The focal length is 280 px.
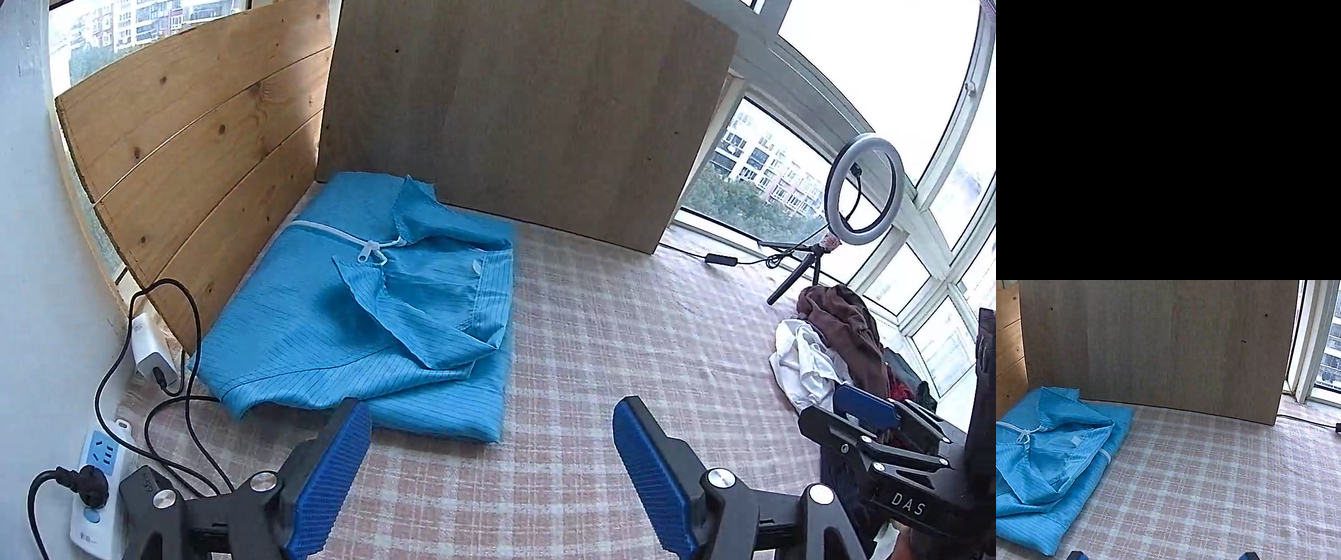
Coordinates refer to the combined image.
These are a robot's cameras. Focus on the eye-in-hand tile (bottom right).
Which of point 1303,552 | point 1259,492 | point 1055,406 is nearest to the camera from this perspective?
point 1303,552

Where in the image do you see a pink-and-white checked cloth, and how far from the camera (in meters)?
(1206,498), 0.320 meters

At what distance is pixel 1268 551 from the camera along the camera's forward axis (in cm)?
26.0

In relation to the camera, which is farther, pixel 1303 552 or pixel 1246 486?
pixel 1246 486

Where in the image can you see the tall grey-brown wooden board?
(1162,308)

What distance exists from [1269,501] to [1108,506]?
196mm

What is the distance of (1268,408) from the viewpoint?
17.43 inches

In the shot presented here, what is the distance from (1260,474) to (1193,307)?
0.867ft

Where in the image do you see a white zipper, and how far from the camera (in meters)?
(1023, 438), 0.386 meters

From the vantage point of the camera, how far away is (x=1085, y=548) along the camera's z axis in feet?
0.88

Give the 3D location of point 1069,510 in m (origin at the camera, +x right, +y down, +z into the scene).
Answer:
(-0.114, 0.100, 0.295)

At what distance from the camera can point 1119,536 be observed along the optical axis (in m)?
0.28

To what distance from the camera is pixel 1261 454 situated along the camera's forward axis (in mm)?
380

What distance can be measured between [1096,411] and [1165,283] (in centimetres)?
23.5

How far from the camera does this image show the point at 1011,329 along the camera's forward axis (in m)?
0.47

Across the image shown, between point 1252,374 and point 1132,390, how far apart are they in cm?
21.1

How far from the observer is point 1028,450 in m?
0.37

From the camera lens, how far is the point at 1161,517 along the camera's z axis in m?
0.30

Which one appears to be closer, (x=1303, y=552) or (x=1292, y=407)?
(x=1303, y=552)

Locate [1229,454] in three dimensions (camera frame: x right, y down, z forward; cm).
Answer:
(8.4, 4.6, 38.0)
